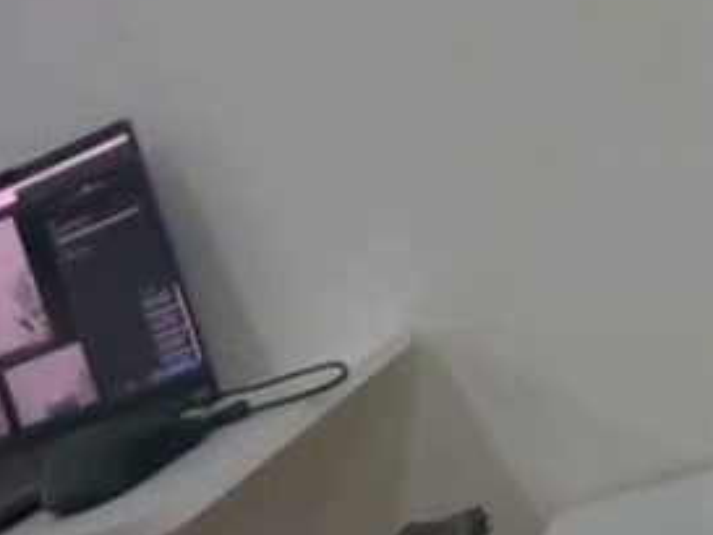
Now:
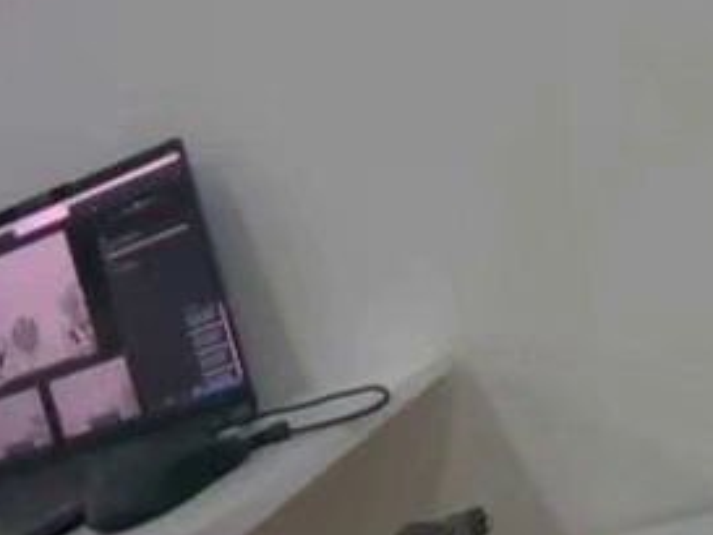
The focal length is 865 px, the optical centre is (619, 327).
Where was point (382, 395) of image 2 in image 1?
[341, 371]
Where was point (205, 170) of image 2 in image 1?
[155, 151]
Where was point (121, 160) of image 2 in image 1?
[68, 143]
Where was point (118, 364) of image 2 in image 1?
[75, 350]
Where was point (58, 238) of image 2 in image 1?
[7, 225]
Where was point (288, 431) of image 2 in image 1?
[247, 410]
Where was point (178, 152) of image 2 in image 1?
[127, 133]
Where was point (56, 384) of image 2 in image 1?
[11, 373]
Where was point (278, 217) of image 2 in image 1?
[232, 197]
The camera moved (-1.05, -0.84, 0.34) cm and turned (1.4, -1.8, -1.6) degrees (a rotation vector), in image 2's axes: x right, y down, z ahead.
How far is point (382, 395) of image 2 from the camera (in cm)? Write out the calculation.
Same point in image 1: (341, 371)
Lens distortion: small
Corrected for the turn = (341, 371) rotated by (-1.4, 1.8, 1.6) degrees = (369, 384)
Disparity in x = 369 - 382 = -13 px
Pixels from centre = 369 - 619 = -250 px
Depth = (focal length · move right - pixels from centre · move ahead) / disparity = (865 · (-1.05) - (-250) · 0.34) / (-13) = (-908.25 - (-85)) / (-13) = -823.25 / (-13) = 63.3 cm
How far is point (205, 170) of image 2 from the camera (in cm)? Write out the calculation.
Same point in image 1: (155, 151)
Lens distortion: small
Corrected for the turn = (155, 151) rotated by (-1.4, 1.8, 1.6) degrees = (196, 163)
Disparity in x = 196 - 205 = -9 px, too small to triangulate
Depth ≈ 82.2 cm
